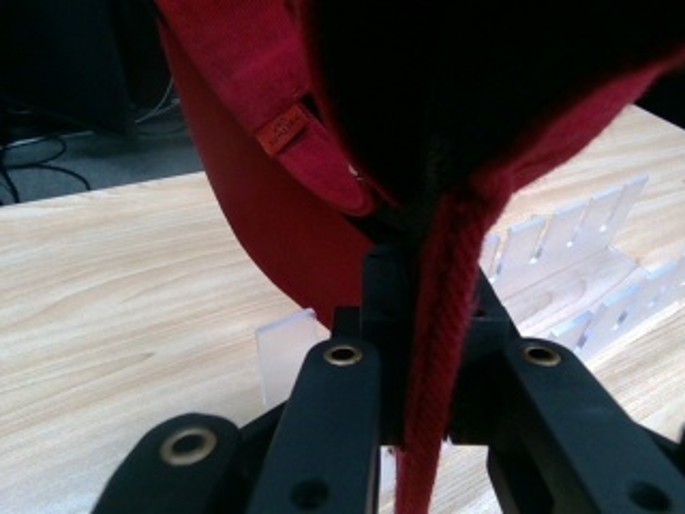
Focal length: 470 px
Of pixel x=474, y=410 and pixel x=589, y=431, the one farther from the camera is pixel x=474, y=410.
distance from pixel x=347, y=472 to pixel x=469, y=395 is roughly 1.5 in
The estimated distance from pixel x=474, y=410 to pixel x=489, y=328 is 0.6 in.
